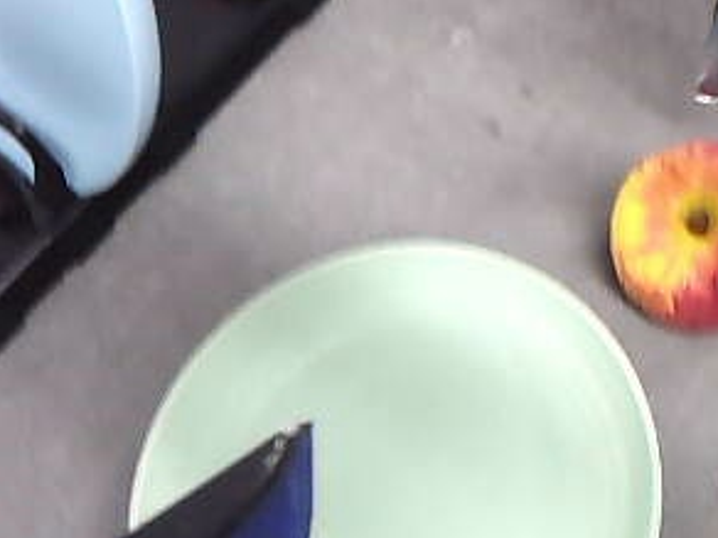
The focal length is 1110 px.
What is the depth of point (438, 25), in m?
0.55
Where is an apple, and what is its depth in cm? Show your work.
Position in the image: (689, 212)
Opposite edges: (683, 147), (700, 330)
Apparent size = sqrt((700 - 683)^2 + (330 - 147)^2) = 184 px
True size: about 7.0 cm
Depth = focal length * true size / apparent size = 1110 * 7.0 / 184 = 42.2 cm
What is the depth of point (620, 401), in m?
0.44
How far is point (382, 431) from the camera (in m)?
0.46
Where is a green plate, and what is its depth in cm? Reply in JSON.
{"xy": [488, 453], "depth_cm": 44.6}
